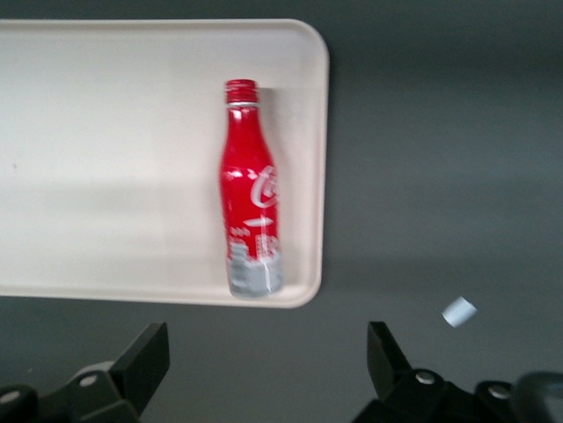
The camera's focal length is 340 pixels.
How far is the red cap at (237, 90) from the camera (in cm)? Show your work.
Actual size ≈ 2.5 cm
Edge pixels: (226, 91), (256, 90)
Size in the image = √((256 - 226)² + (91 - 90)²) = 30 px
Distance = focal length · actual size / size in the image = 340 · 2.5 / 30 = 28.3 cm
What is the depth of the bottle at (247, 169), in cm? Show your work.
Actual size ≈ 19.0 cm
Edge pixels: (242, 80), (255, 296)
Size in the image = √((255 - 242)² + (296 - 80)²) = 216 px
Distance = focal length · actual size / size in the image = 340 · 19.0 / 216 = 29.9 cm
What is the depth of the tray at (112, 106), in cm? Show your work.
Actual size ≈ 27.9 cm
Edge pixels: (164, 21), (164, 301)
Size in the image = 301 - 21 = 280 px
Distance = focal length · actual size / size in the image = 340 · 27.9 / 280 = 33.9 cm
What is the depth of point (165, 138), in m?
0.330
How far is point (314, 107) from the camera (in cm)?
31.7
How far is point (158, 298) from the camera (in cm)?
36.8
